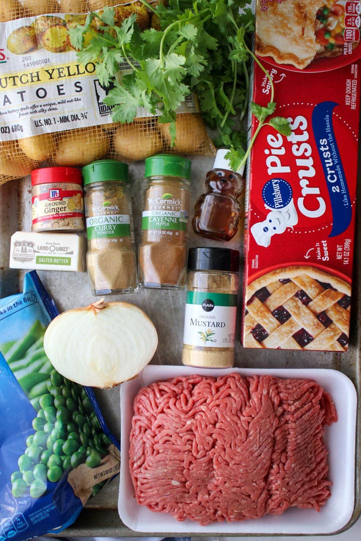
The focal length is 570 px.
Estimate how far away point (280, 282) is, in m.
0.459
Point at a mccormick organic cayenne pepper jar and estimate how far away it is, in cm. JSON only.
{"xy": [164, 222], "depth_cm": 46.3}
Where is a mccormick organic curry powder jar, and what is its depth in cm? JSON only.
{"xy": [110, 228], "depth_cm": 46.6}
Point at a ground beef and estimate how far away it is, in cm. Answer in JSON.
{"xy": [230, 446], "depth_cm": 44.2}
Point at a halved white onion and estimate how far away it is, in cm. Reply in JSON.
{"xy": [101, 343], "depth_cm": 45.9}
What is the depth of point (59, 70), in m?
0.465
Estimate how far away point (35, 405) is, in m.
0.464
